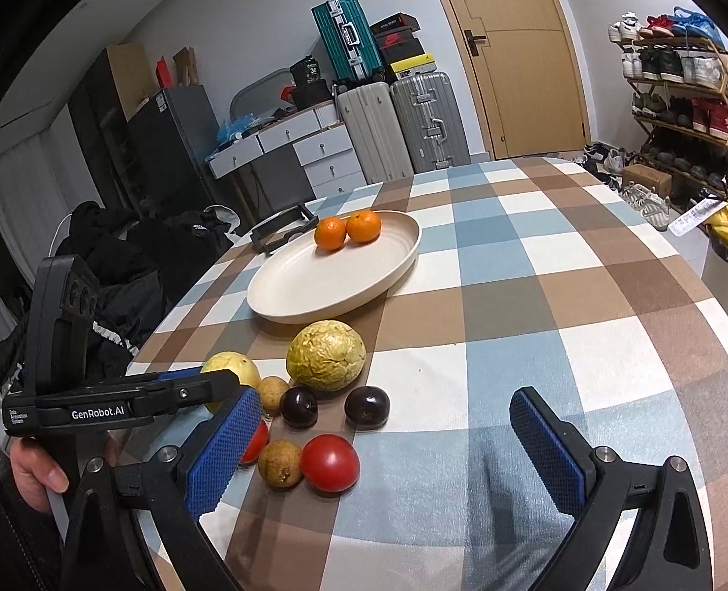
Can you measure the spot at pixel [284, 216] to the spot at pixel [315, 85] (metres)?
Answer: around 1.429 m
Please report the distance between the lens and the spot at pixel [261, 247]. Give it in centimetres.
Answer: around 48.4 cm
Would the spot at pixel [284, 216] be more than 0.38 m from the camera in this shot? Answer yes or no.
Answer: yes
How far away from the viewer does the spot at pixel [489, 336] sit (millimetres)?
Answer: around 187 mm
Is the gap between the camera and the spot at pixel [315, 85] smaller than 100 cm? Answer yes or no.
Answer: no
